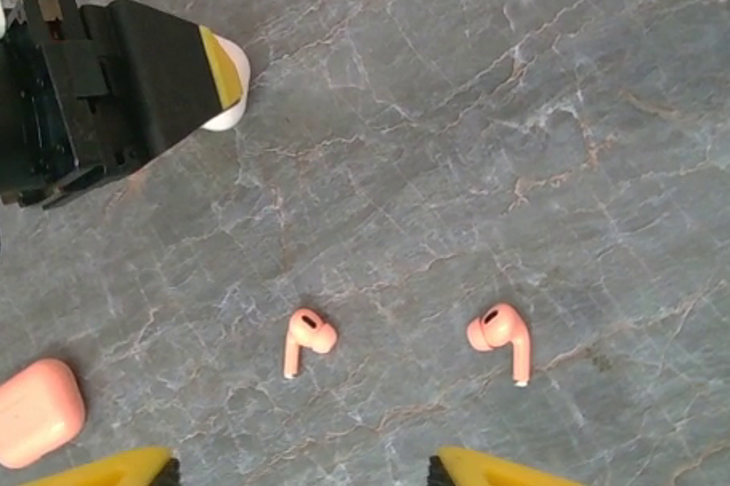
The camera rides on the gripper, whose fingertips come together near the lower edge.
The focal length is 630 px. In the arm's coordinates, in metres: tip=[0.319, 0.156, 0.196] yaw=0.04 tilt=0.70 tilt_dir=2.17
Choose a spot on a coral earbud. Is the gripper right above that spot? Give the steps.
Coral earbud: at (499, 326)
Spot straight below the gripper: (484, 376)
Gap right in the picture ≈ 0.009 m
Gap up in the picture ≈ 0.021 m
Picture right, in the arm's axes = (cos(yaw), sin(yaw)) = (cos(0.04), sin(0.04)) = (0.999, 0.040)
Picture up, in the arm's axes = (-sin(yaw), cos(yaw)) = (-0.040, 0.999)
Move = gap right * picture right + gap up * picture up = 0.009 * (0.999, 0.040) + 0.021 * (-0.040, 0.999) = (0.008, 0.021) m
New position = tip + move = (0.319, 0.156) + (0.008, 0.021) = (0.327, 0.177) m
Length of the move = sqrt(0.008^2 + 0.021^2) = 0.022 m
Lined up (within 0.02 m)? 0.022 >= 0.02, so no
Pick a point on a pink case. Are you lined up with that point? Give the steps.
Pink case: at (32, 413)
Spot straight below the gripper: (484, 376)
Gap right in the picture ≈ -0.220 m
Gap up in the picture ≈ -0.024 m
Picture right, in the arm's axes = (cos(yaw), sin(yaw)) = (cos(0.04), sin(0.04)) = (0.999, 0.040)
Picture up, in the arm's axes = (-sin(yaw), cos(yaw)) = (-0.040, 0.999)
Move = gap right * picture right + gap up * picture up = -0.220 * (0.999, 0.040) + (-0.024) * (-0.040, 0.999) = (-0.219, -0.033) m
New position = tip + move = (0.319, 0.156) + (-0.219, -0.033) = (0.100, 0.123) m
Length of the move = sqrt((-0.219)^2 + (-0.033)^2) = 0.221 m
Lined up (within 0.02 m)? 0.221 >= 0.02, so no
